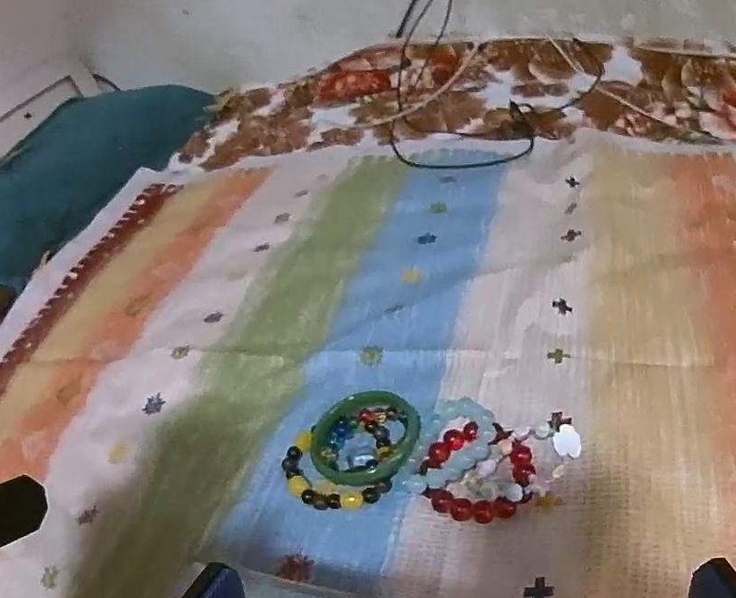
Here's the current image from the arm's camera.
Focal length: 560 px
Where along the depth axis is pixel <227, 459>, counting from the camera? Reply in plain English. The z-distance from the camera to pixel <227, 459> is 0.383 meters.
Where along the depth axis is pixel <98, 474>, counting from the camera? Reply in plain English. The z-distance from the camera to pixel <98, 474> is 0.402 meters.
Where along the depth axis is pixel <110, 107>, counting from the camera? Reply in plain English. The z-distance from the camera to pixel <110, 107> is 0.981 meters.
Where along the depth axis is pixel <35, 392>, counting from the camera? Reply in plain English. The z-distance from the camera to pixel <35, 392> is 0.530 meters.
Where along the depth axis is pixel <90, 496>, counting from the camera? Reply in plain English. The z-distance from the camera to pixel <90, 496> is 0.384 meters.
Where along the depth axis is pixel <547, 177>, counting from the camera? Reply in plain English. The z-distance from the camera to pixel <547, 177> is 0.605 meters.
